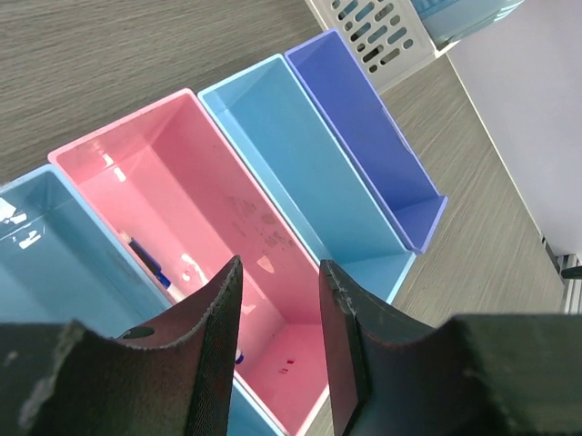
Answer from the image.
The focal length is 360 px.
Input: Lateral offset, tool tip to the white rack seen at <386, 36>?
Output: Right 9.7 cm.
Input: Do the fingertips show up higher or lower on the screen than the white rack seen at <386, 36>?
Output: Lower.
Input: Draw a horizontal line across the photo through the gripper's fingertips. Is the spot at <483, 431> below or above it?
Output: Below.
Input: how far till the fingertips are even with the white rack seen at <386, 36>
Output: 27.1 cm.
